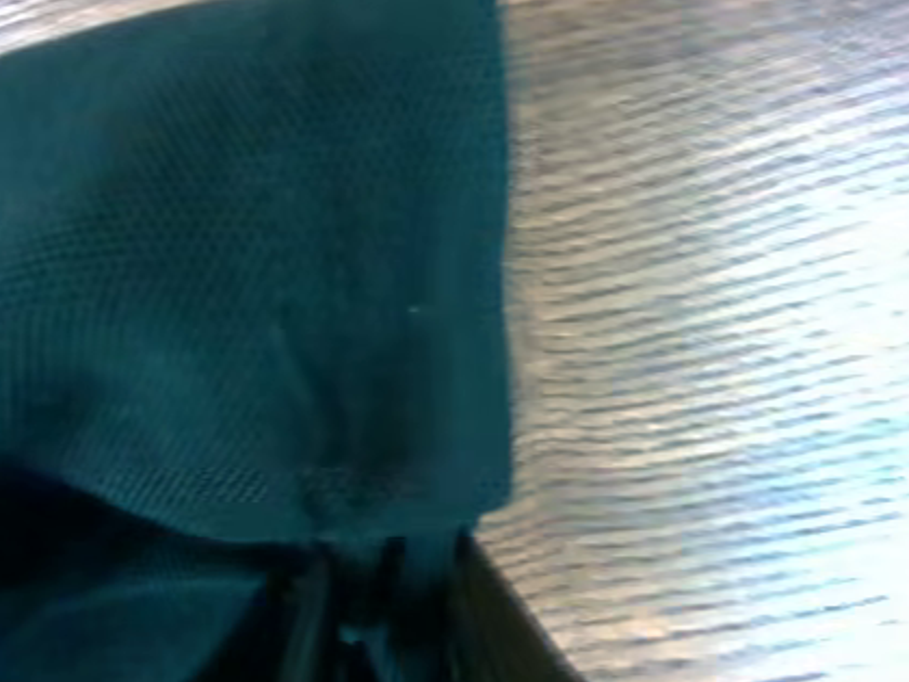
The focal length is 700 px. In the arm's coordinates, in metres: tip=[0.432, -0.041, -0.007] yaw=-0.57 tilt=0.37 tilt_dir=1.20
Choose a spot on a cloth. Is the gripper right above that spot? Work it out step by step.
Cloth: pixel (113, 408)
Where the gripper would land: (399, 545)
Offset right in the picture ≈ -0.038 m
Offset up in the picture ≈ 0.019 m
Picture right, in the arm's axes = (cos(yaw), sin(yaw)) = (cos(-0.57), sin(-0.57)) = (0.842, -0.540)
Picture up, in the arm's axes = (-sin(yaw), cos(yaw)) = (0.540, 0.842)
Move = offset right × picture right + offset up × picture up = -0.038 × (0.842, -0.540) + 0.019 × (0.540, 0.842) = (-0.022, 0.037) m
New position = tip + move = (0.432, -0.041) + (-0.022, 0.037) = (0.410, -0.004) m
Distance to move = √((-0.022)² + 0.037²) = 0.043 m
Lined up (within 0.02 m)? 0.043 ≥ 0.02, so no
